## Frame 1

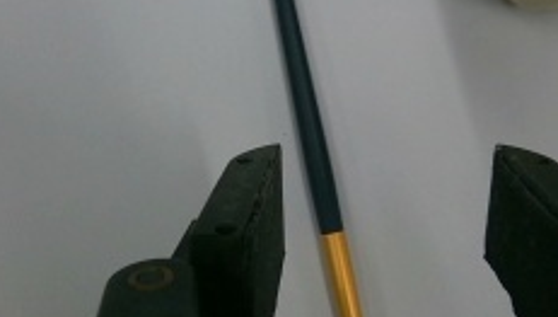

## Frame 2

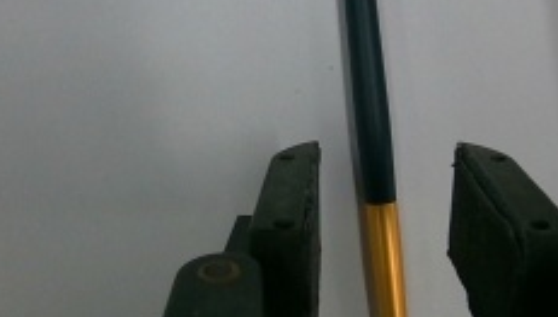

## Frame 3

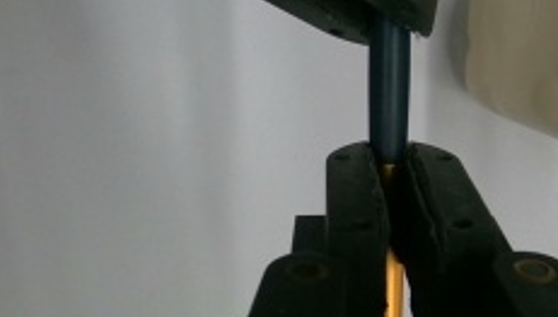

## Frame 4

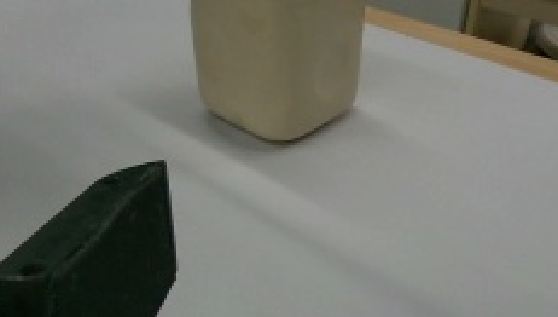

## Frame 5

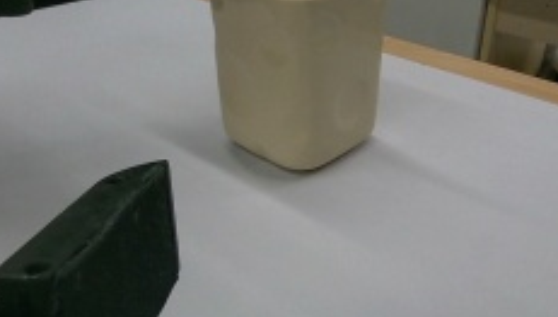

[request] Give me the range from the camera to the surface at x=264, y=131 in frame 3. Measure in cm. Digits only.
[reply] 26.5
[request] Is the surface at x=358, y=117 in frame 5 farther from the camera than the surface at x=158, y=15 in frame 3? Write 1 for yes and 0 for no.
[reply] 1
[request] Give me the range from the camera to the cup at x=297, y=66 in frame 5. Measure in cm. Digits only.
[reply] 27.0
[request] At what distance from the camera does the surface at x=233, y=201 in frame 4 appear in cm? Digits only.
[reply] 26.6
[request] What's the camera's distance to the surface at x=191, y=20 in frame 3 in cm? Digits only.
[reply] 24.6
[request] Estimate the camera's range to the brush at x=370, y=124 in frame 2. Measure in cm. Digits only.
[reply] 12.1
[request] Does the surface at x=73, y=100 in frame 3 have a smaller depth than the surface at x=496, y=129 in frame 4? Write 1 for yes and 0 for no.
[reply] 1
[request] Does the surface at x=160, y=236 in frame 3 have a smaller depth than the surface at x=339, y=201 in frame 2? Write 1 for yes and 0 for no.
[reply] 0
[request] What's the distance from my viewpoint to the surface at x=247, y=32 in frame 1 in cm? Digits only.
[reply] 16.2
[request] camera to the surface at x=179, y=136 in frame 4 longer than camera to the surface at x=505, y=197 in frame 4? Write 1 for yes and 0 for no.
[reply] 1
